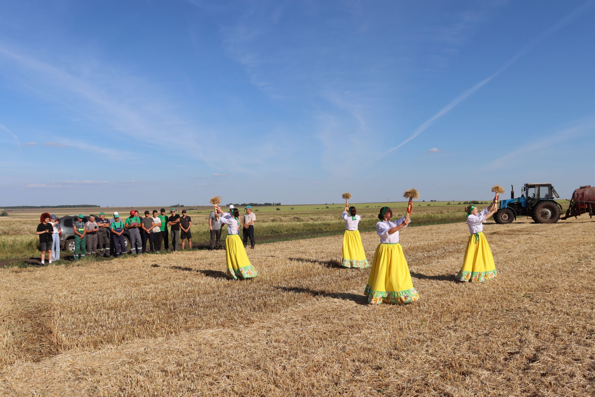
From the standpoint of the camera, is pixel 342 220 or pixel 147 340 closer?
pixel 147 340

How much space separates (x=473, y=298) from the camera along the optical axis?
25.5ft

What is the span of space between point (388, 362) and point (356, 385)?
751 mm

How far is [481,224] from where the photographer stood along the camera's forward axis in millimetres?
9305

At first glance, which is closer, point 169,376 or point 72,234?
point 169,376

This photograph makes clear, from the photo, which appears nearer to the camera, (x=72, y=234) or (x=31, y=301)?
(x=31, y=301)

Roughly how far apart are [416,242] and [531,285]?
33.4 ft

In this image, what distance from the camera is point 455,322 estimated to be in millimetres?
6332

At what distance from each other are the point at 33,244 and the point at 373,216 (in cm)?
3863

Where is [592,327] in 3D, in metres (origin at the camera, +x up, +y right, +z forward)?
(-2.07, 4.73, 5.85)

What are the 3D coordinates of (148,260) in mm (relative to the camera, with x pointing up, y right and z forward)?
(-2504, -6019, 14781)

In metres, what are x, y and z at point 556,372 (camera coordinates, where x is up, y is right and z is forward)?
(-2.16, 3.21, 4.52)

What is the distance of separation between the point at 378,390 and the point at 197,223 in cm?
3785

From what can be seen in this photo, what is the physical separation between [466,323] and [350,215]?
229 inches

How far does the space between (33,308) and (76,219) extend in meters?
7.81

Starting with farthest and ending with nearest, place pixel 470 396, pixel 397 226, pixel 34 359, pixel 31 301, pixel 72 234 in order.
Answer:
pixel 72 234, pixel 31 301, pixel 397 226, pixel 34 359, pixel 470 396

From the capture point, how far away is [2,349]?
19.0ft

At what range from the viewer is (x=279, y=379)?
4.55 metres

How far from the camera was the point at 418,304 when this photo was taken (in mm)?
7434

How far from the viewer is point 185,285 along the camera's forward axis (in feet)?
33.4

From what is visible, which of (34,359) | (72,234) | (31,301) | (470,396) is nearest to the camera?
(470,396)

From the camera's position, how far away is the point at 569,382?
169 inches

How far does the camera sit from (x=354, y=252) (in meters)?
11.8
